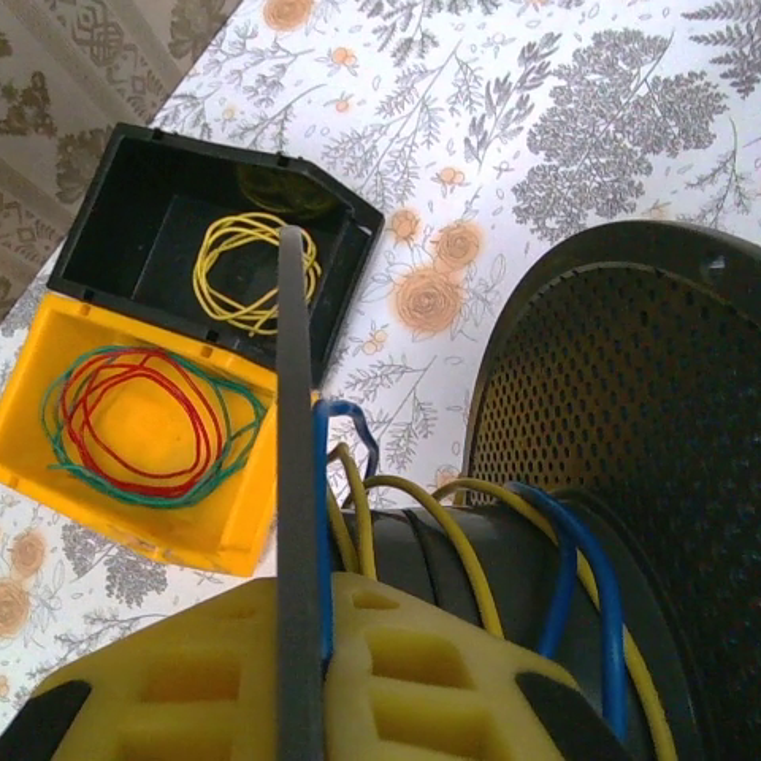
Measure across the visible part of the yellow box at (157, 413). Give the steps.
True size ≈ 12.0 cm
Edge pixels: (105, 535), (189, 340)
Apparent size = √((189 − 105)² + (535 − 340)²) = 212 px
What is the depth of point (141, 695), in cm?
6.5
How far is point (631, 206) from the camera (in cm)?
38.2
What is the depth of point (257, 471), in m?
0.368
